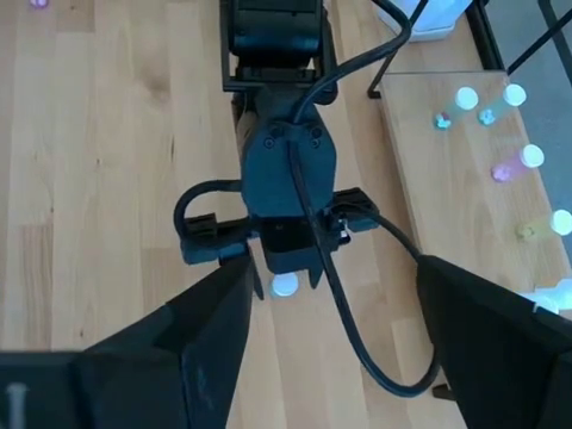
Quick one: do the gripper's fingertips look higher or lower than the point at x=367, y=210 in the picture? lower
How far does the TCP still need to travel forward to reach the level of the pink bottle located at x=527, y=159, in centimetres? 34.1 centimetres
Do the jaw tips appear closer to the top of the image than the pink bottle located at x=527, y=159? nope
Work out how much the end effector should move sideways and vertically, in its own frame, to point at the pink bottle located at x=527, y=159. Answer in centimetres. right: 26.1 centimetres and down: 4.6 centimetres
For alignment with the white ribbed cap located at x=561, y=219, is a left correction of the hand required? nope
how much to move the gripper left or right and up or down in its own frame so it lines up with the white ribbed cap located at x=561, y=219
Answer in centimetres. right: 28.8 centimetres and down: 10.4 centimetres
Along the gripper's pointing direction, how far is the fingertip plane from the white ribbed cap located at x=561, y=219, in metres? 0.298 metres
